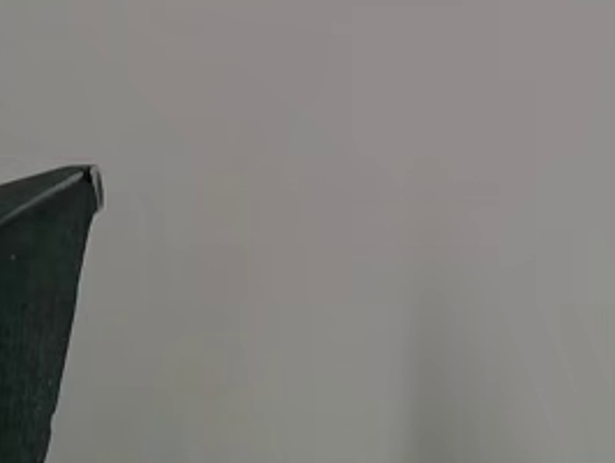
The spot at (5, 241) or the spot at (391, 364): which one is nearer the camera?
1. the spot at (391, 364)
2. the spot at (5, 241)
2
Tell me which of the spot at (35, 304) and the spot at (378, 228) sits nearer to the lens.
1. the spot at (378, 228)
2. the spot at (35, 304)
2
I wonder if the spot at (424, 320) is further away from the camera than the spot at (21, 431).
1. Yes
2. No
1
